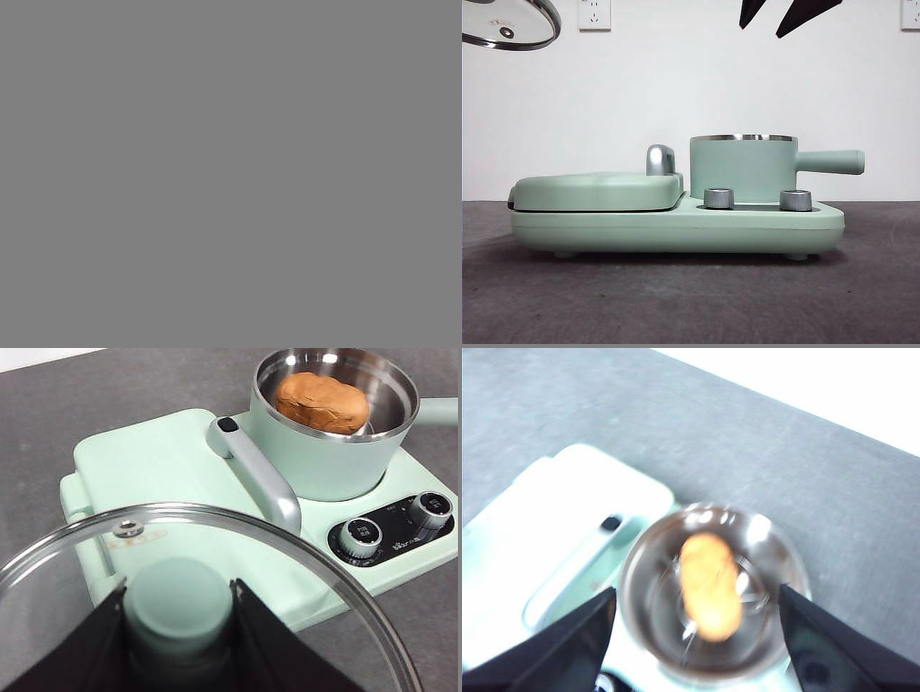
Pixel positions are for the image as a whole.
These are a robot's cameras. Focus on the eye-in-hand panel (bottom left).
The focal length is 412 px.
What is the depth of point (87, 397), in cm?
63.9
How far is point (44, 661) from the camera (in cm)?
8.1
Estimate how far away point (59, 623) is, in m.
0.17
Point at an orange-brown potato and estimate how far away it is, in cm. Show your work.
Location: (322, 403)
Opposite edges: (277, 388), (369, 418)
Apparent size = √((369 - 277)² + (418 - 388)²) = 97 px
Real size ≈ 9.5 cm
Depth = focal length × real size / apparent size = 412 × 9.5 / 97 = 40.4 cm
